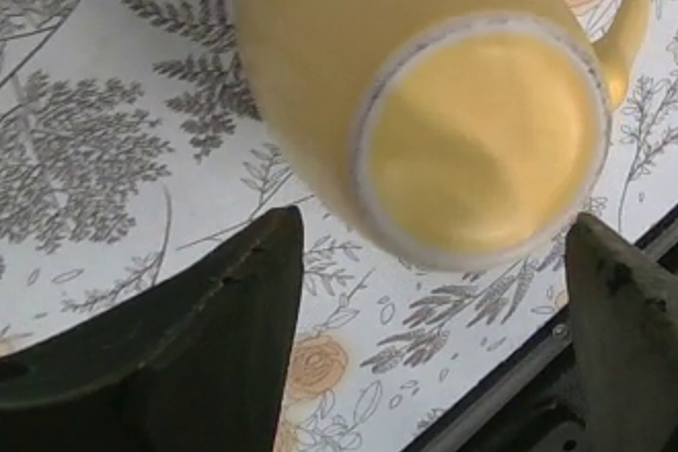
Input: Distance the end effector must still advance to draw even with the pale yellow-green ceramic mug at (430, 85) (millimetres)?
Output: 20 millimetres
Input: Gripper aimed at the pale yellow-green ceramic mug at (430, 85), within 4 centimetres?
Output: Yes
